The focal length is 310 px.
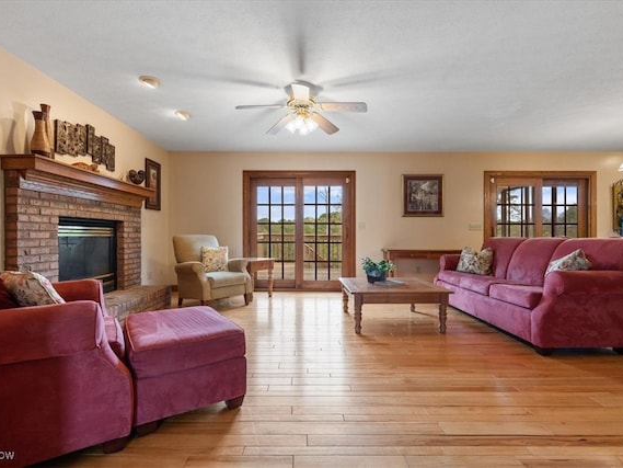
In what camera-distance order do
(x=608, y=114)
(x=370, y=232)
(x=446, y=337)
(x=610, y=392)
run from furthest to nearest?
(x=370, y=232) → (x=608, y=114) → (x=446, y=337) → (x=610, y=392)

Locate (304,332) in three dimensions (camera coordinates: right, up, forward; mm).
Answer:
(-69, -990, 3140)

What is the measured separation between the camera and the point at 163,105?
3.43 m

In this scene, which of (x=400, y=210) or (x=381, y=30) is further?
(x=400, y=210)

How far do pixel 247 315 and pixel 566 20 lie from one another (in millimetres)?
3843

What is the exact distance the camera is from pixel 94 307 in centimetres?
133

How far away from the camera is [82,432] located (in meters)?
1.32

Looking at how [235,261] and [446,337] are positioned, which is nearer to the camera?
[446,337]

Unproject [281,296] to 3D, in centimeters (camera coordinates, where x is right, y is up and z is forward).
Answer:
(-47, -99, 496)

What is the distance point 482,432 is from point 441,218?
435 centimetres

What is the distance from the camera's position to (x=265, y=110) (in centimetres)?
353

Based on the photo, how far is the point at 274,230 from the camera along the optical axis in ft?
17.9

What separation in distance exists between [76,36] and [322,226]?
4.00 metres

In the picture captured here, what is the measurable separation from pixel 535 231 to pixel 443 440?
5.25 metres

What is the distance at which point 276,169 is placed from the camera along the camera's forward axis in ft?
17.6

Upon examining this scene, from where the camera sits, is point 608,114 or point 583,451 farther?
point 608,114

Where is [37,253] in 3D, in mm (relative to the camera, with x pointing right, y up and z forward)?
(-2263, -164, 2533)

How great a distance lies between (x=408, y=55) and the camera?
249 cm

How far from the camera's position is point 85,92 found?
3.09 m

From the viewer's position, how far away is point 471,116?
385cm

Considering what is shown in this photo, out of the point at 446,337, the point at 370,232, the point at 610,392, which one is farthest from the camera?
the point at 370,232

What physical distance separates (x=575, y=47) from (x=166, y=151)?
5289mm

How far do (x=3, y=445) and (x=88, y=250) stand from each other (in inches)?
101
